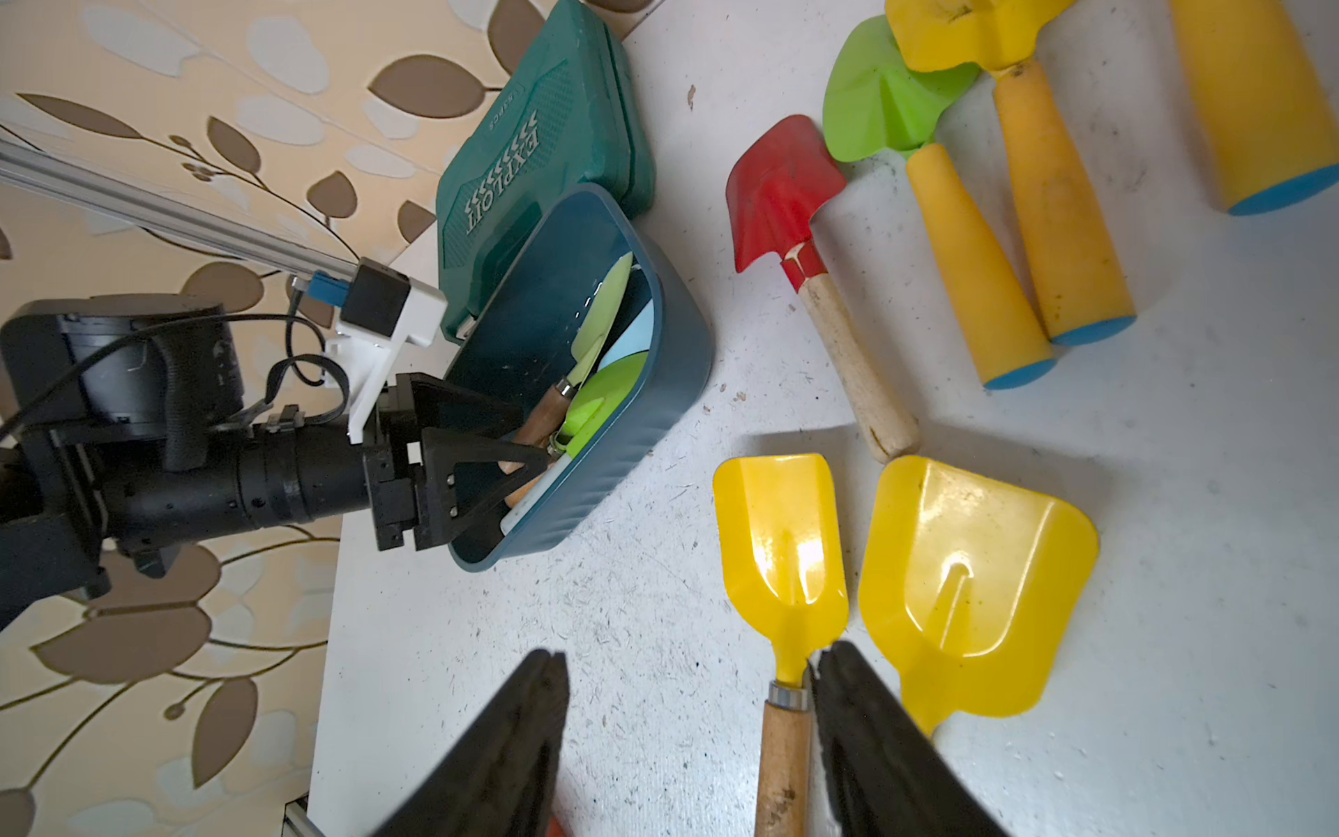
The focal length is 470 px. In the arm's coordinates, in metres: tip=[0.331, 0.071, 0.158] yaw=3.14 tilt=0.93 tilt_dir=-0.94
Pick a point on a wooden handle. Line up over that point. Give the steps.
Wooden handle: at (890, 431)
Going straight down, the gripper lands at: (885, 600)
Offset right in the image ≈ 0.011 m
Offset up in the image ≈ 0.066 m
Image right, in the arm's axes = (cos(yaw), sin(yaw)) = (cos(3.14), sin(3.14)) = (-1.000, 0.002)
Image up, in the arm's axes = (-sin(yaw), cos(yaw)) = (-0.002, -1.000)
Move = offset right × image right + offset up × image up = 0.011 × (-1.000, 0.002) + 0.066 × (-0.002, -1.000) = (-0.011, -0.066) m
Goal = tip + move = (0.331, 0.071) + (-0.011, -0.066) = (0.320, 0.005) m
Distance to move = √((-0.011)² + (-0.066)²) = 0.067 m
Lined up before the move (within 0.02 m)? 0.067 ≥ 0.02, so no
